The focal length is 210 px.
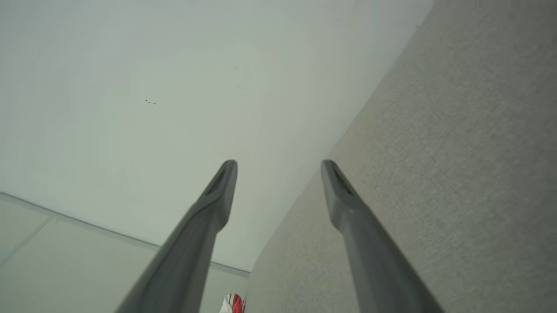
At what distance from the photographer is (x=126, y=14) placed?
20.95 inches

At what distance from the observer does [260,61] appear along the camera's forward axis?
0.567m

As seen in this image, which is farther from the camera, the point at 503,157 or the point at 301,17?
the point at 301,17

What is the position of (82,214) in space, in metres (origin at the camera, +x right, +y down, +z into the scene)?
(-0.968, 0.298, 1.005)

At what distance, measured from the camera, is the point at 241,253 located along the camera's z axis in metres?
1.055

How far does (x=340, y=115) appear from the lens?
0.625 m

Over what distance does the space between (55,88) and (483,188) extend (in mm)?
1051

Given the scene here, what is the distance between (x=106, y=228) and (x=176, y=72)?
0.964 metres

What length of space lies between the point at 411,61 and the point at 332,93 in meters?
0.297

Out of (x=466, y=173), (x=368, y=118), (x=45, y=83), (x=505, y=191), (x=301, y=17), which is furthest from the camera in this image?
(x=45, y=83)

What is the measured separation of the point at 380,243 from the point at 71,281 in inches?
45.89

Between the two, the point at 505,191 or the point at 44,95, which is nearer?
the point at 505,191

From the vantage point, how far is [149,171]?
816mm

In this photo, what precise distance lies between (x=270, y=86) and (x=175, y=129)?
1.162 feet

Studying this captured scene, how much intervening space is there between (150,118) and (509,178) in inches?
32.00

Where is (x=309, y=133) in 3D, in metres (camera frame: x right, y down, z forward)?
(0.100, -0.066, 0.665)

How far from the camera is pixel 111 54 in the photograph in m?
0.591

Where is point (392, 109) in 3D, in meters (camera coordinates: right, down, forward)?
(0.163, -0.064, 0.300)

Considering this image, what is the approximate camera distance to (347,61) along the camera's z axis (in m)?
0.544

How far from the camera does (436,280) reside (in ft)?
0.525

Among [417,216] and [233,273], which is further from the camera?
[233,273]

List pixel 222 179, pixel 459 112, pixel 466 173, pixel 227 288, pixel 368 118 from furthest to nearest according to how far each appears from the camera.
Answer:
1. pixel 227 288
2. pixel 368 118
3. pixel 459 112
4. pixel 466 173
5. pixel 222 179

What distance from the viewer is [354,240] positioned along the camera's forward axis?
0.230 feet
